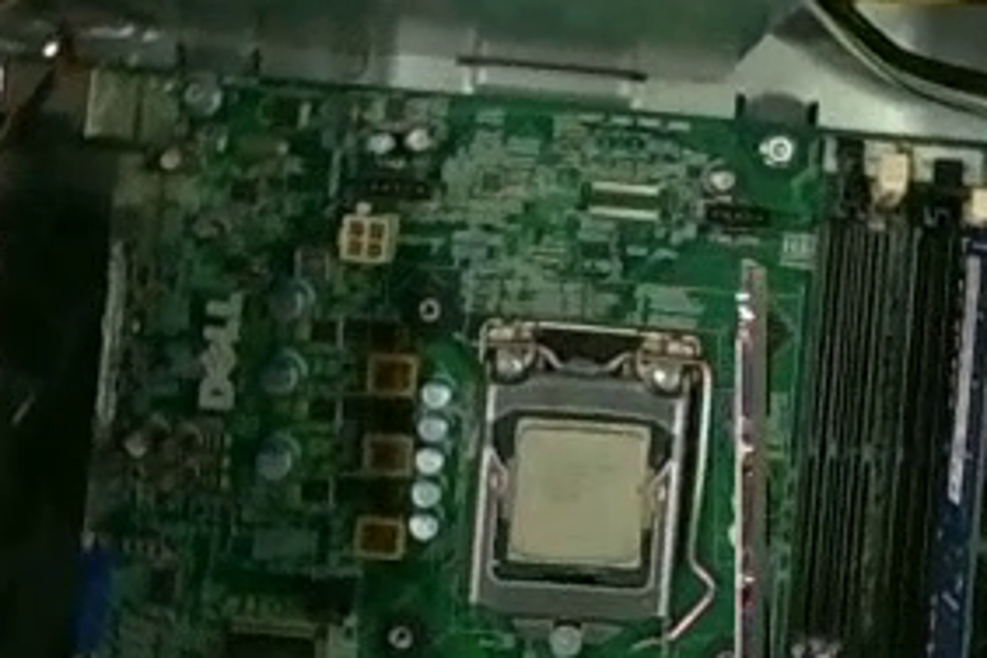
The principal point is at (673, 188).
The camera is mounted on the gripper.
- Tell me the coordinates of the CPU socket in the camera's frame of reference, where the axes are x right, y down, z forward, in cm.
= (-1.7, 5.3, 31.4)
